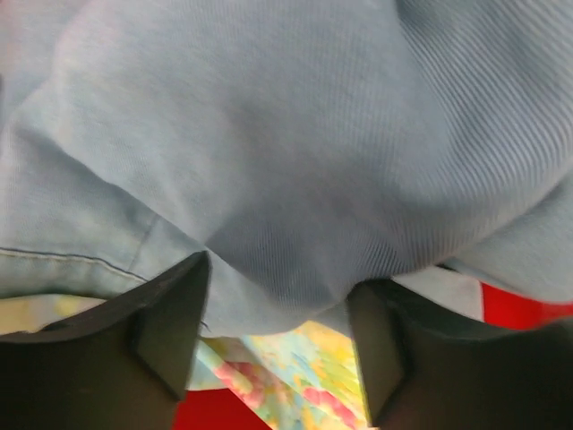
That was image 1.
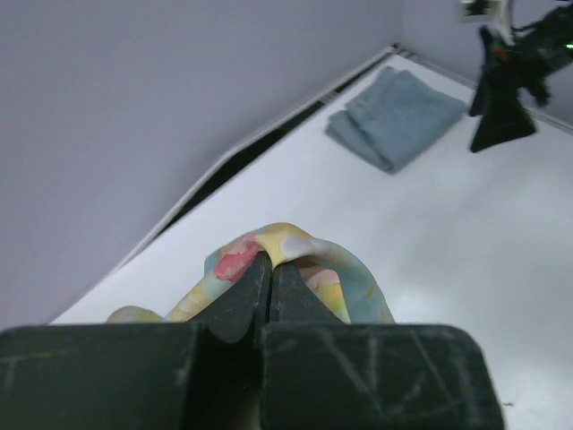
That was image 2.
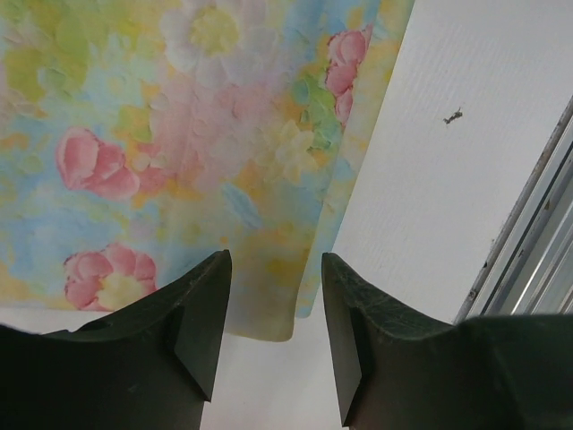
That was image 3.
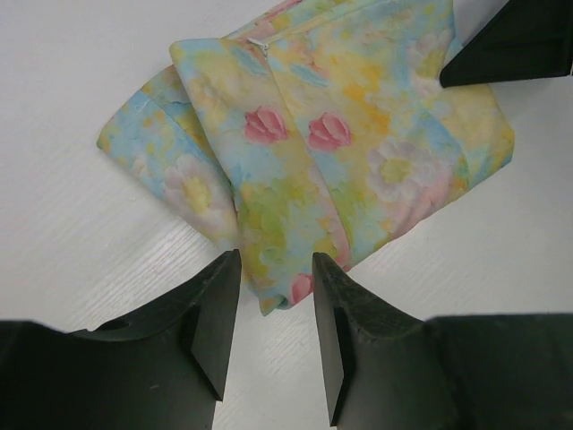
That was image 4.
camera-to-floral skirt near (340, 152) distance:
232 mm
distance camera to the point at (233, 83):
215 mm
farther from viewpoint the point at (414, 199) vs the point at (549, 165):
the point at (549, 165)
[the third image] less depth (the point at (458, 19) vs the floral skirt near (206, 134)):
the floral skirt near (206, 134)
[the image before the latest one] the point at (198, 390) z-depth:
100 mm
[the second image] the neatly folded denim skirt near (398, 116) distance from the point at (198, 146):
426 mm
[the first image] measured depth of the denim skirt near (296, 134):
91 mm
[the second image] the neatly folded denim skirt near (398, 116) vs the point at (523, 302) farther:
the neatly folded denim skirt near (398, 116)
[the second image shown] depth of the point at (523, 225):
629 mm
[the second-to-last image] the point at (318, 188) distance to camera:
164 mm
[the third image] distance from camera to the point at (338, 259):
129 mm
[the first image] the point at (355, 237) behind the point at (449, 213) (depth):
28 mm
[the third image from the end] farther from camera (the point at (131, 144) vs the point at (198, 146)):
the point at (198, 146)
